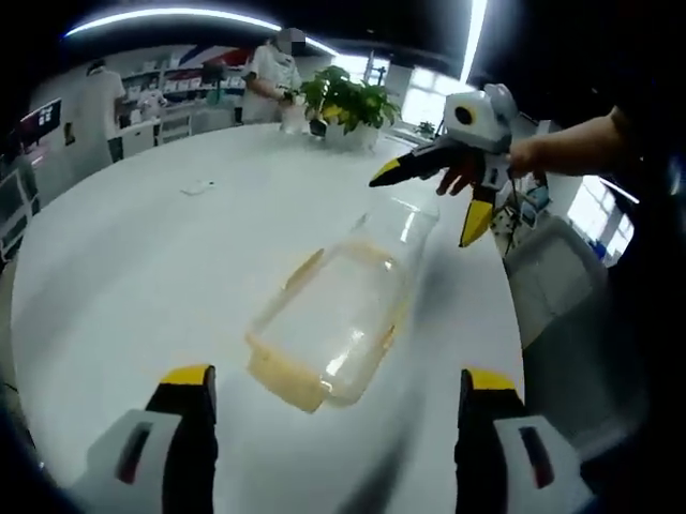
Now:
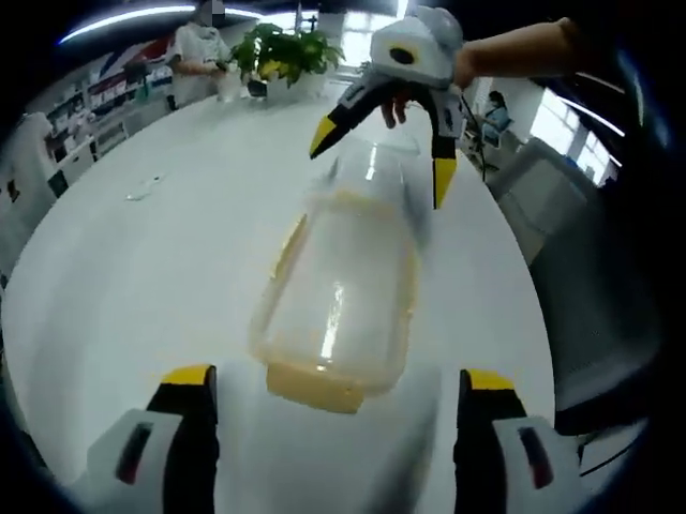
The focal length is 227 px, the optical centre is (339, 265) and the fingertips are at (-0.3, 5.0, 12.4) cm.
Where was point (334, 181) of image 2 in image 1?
[360, 229]
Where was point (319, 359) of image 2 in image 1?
[300, 361]
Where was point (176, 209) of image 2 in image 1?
[221, 214]
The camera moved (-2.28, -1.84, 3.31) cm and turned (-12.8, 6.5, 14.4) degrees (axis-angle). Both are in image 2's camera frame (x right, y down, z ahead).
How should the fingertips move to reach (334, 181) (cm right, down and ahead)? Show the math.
In image 1: (360, 229)
Lens distortion: small
Without the rotation = (360, 229) rotated by (12.8, -6.5, -14.4) degrees = (318, 174)
Disparity in x = 318 - 334 = -16 px
Pixels from centre = 318 - 339 = -21 px
Depth = (focal length * move right - pixels from centre * move ahead) / disparity = (227 * (-2.28) - (-21) * 3.31) / (-16) = (-517.56 - (-69.51)) / (-16) = -448.05 / (-16) = 28.0 cm
Right of the camera ≈ -0.6 cm
Down from the camera ≈ -10.9 cm
From the fingertips = (right, down, depth) - fingertips = (-0.6, -10.9, 28.0) - (-0.3, 5.0, 12.4) = (-0.3, -15.9, 15.6) cm
Between the fingers? no
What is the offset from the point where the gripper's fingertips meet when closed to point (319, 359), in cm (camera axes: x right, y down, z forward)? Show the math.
In image 1: (300, 361)
Lens distortion: small
Without the rotation = (300, 361) rotated by (12.8, -6.5, -14.4) degrees = (295, 317)
Disparity in y = 317 - 359 = -42 px
Pixels from centre = 317 - 265 = 52 px
Depth = (focal length * move down - pixels from centre * move ahead) / disparity = (227 * (-1.84) - 52 * 3.31) / (-42) = (-417.68 - 172.12) / (-42) = -589.8 / (-42) = 14.0 cm
Right of the camera ≈ -1.3 cm
Down from the camera ≈ 6.2 cm
From the fingertips = (right, down, depth) - fingertips = (-1.3, 6.2, 14.0) - (-0.3, 5.0, 12.4) = (-1.0, 1.2, 1.6) cm
Between the fingers? no
